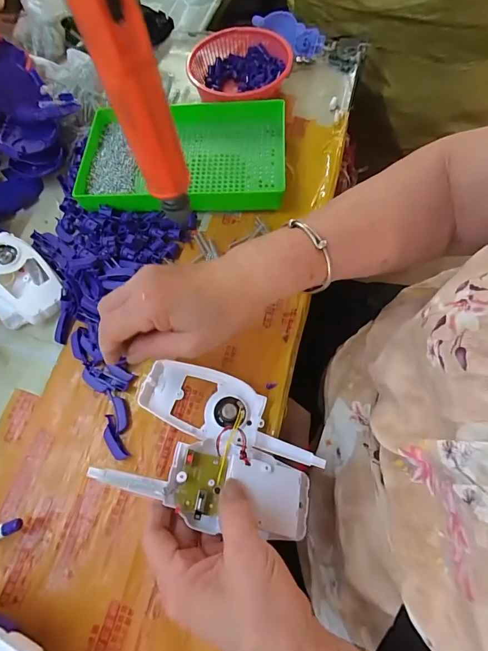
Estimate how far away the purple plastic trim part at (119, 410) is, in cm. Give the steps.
Edge pixels: (117, 395), (119, 435)
True size ≈ 3.7 cm
Apparent size = √((119 − 117)² + (435 − 395)²) = 40 px
Focal length ≈ 370 px
Depth = focal length × true size ÷ apparent size = 370 × 3.7 ÷ 40 = 34.2 cm
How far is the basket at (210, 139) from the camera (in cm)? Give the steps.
Edge pixels: (79, 164), (286, 159)
True size ≈ 24.8 cm
Apparent size = √((286 − 79)² + (164 − 159)²) = 207 px
Depth = focal length × true size ÷ apparent size = 370 × 24.8 ÷ 207 = 44.3 cm
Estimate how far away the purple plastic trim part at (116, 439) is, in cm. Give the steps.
Edge pixels: (105, 415), (124, 460)
True size ≈ 4.4 cm
Apparent size = √((124 − 105)² + (460 − 415)²) = 49 px
Depth = focal length × true size ÷ apparent size = 370 × 4.4 ÷ 49 = 33.2 cm
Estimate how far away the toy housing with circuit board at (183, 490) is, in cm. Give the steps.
Edge pixels: (86, 474), (309, 490)
True size ≈ 17.1 cm
Apparent size = √((309 − 86)² + (490 − 474)²) = 224 px
Depth = focal length × true size ÷ apparent size = 370 × 17.1 ÷ 224 = 28.2 cm
